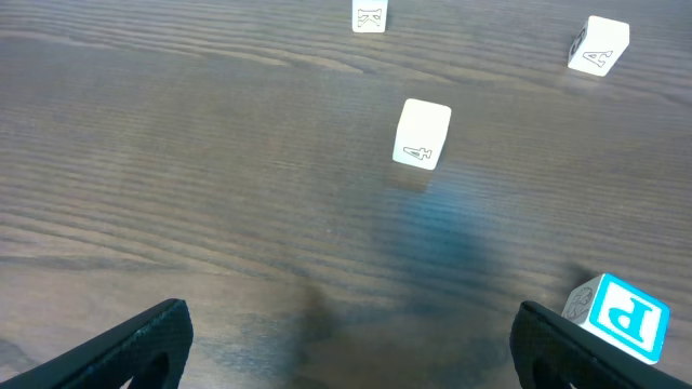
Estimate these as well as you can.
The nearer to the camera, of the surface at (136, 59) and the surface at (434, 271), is the surface at (434, 271).
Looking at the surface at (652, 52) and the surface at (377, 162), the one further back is the surface at (652, 52).
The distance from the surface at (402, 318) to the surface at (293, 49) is 0.236 m.
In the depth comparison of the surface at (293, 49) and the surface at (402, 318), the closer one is the surface at (402, 318).
